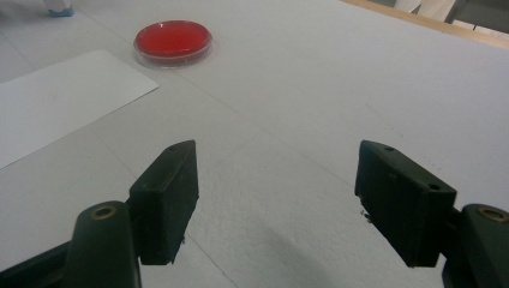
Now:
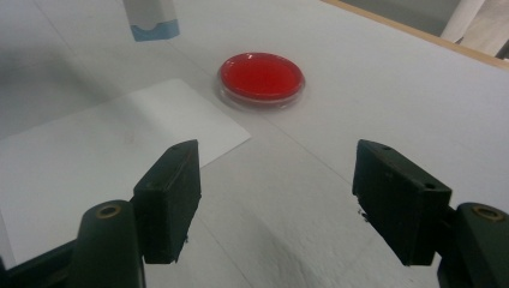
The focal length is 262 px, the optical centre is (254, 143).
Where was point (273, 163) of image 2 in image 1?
[174, 103]
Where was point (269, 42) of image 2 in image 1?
[191, 13]
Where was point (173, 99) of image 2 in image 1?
[95, 65]
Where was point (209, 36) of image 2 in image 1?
[136, 13]
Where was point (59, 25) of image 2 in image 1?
out of view
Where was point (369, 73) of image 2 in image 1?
[276, 30]
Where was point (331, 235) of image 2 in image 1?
[211, 145]
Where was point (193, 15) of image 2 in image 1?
out of view
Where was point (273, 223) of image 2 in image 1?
[165, 141]
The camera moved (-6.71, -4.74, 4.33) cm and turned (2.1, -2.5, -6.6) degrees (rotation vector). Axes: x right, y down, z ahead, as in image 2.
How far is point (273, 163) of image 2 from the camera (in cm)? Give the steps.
In image 1: (174, 103)
Lens distortion: small
Corrected for the turn = (174, 103) rotated by (-2.1, 2.5, 6.6) degrees = (191, 105)
Parallax in x = 191 - 273 = -82 px
Pixels from centre = 191 - 254 = -63 px
Depth = (focal length * move right - pixels from centre * move ahead) / parallax = (262 * (-6.71) - (-63) * 4.33) / (-82) = (-1758.02 - (-272.79)) / (-82) = -1485.23 / (-82) = 18.1 cm
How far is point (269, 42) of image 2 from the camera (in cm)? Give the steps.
In image 1: (191, 13)
Lens distortion: small
Corrected for the turn = (191, 13) rotated by (-2.1, 2.5, 6.6) degrees = (218, 20)
Parallax in x = 218 - 269 = -51 px
Pixels from centre = 218 - 254 = -36 px
Depth = (focal length * move right - pixels from centre * move ahead) / parallax = (262 * (-6.71) - (-36) * 4.33) / (-51) = (-1758.02 - (-155.88)) / (-51) = -1602.14 / (-51) = 31.4 cm
